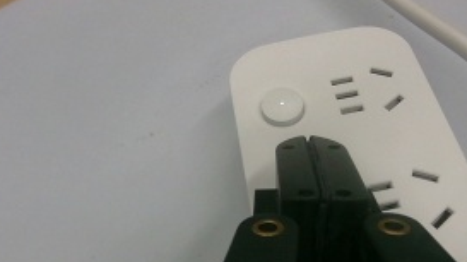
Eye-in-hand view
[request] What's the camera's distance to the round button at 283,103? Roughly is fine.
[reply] 13 cm.
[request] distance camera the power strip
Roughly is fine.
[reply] 14 cm.
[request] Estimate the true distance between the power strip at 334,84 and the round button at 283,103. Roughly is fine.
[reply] 2 cm.
